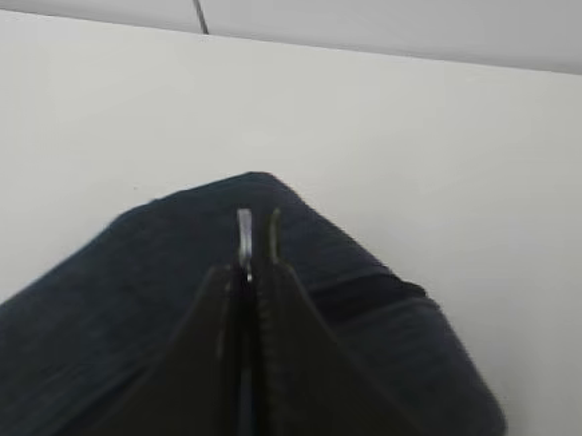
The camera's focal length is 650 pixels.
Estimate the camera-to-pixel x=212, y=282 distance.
Somewhere near 0.107 m.
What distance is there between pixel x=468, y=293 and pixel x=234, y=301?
The distance is about 0.288 m.
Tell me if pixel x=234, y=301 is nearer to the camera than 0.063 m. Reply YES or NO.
NO
